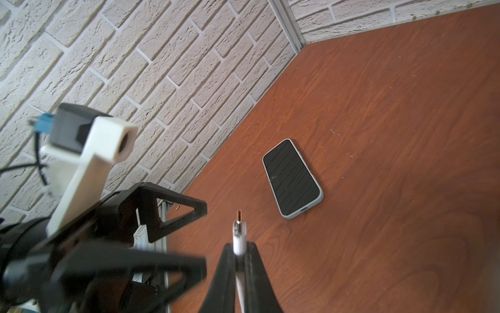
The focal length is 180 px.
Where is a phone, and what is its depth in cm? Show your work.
Position in the image: (297, 191)
Edge pixels: (271, 189), (307, 167)
Size in pixels = √((307 − 271)² + (189 − 167)²) = 42 px
Actual size ≈ 7.4 cm
Distance = focal length × actual size / size in pixels = 180 × 7.4 / 42 = 31.7 cm
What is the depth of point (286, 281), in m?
0.236
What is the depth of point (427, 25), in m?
0.311
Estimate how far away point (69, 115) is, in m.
0.125
